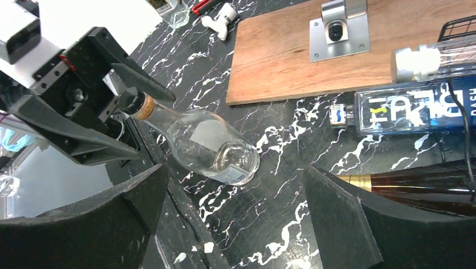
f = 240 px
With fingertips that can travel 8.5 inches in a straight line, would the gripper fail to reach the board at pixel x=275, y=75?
yes
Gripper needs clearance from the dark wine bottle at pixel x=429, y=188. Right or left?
left
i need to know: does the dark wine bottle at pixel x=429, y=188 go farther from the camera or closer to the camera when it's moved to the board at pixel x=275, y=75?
farther
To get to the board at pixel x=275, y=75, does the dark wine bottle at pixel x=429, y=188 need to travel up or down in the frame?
up
